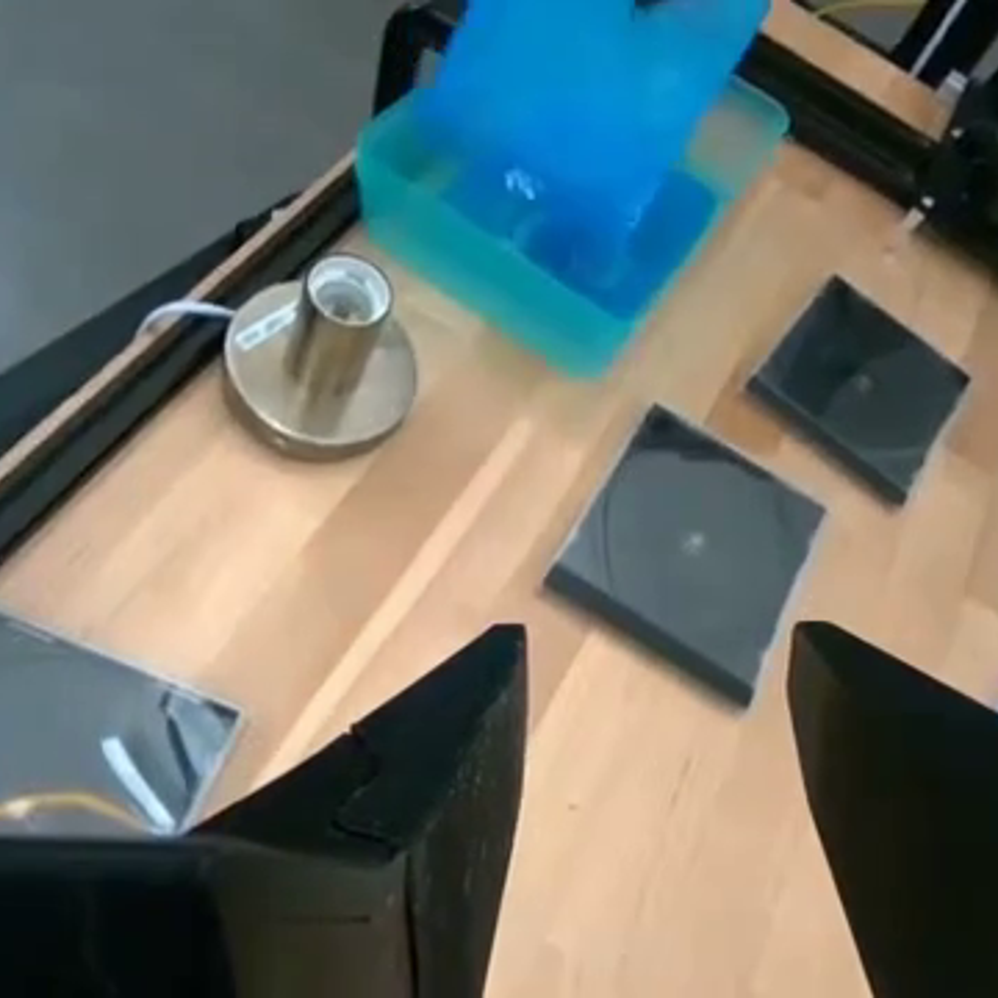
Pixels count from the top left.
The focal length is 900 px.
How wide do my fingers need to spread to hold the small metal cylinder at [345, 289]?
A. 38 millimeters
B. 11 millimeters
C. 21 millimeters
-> A
